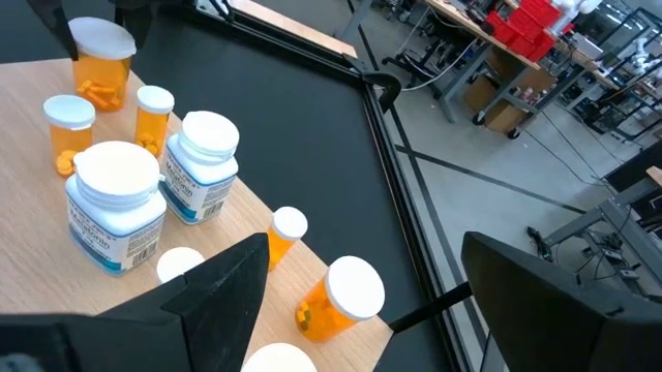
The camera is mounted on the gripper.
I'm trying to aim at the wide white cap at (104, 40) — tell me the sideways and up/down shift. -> left by 19.2 cm, then up by 7.2 cm
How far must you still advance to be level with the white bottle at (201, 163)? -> 12.9 cm
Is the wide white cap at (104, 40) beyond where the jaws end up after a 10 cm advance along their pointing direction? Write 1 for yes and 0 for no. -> 1
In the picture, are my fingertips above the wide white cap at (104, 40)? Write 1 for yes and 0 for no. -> 0
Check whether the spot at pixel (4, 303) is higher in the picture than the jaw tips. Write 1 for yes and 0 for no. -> 0
